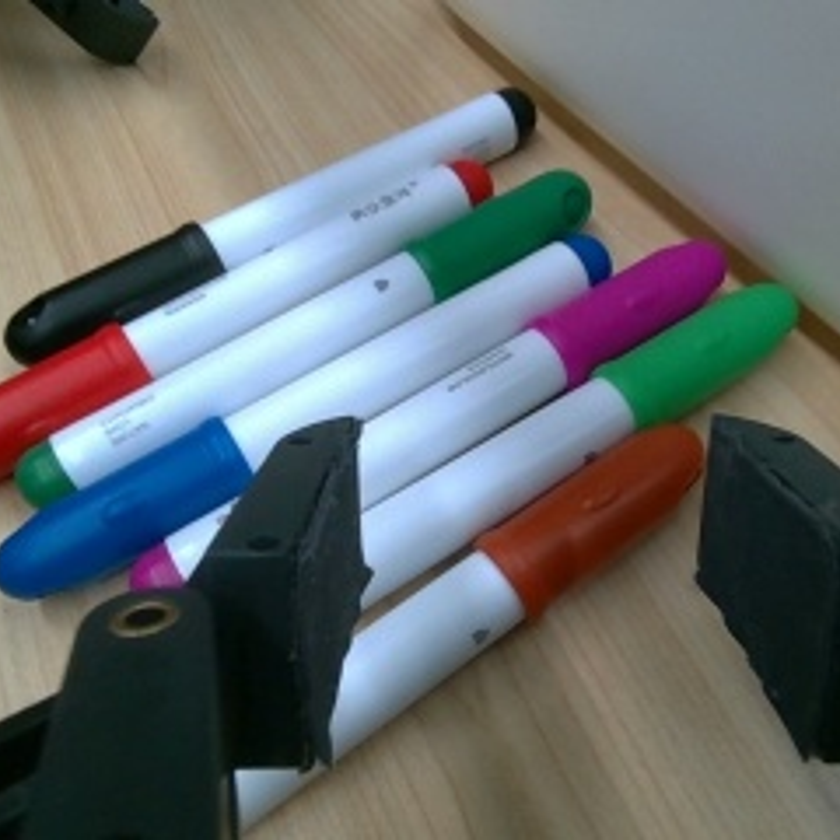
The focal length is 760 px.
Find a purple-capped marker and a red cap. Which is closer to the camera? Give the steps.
Purple-capped marker: pixel (596, 327), depth ≈ 15.6 cm
Red cap: pixel (575, 530), depth ≈ 13.3 cm
Comparison: 13.3 < 15.6
Closer to the camera: red cap
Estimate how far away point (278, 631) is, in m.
0.07
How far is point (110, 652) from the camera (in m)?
0.06
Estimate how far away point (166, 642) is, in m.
0.06
